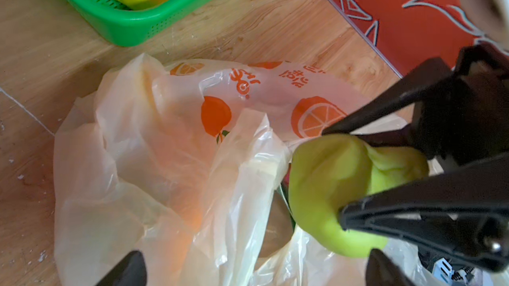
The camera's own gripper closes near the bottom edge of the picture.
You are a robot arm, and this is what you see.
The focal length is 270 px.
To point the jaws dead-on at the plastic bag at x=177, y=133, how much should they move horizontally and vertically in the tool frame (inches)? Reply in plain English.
Move 2.7 inches to the left and 1.7 inches down.

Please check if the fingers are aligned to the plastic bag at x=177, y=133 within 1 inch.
no

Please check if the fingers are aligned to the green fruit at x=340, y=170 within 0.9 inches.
no

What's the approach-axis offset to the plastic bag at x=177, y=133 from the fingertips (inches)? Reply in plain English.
6.2 inches ahead.

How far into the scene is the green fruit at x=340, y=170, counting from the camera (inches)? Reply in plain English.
5.9 inches, roughly.

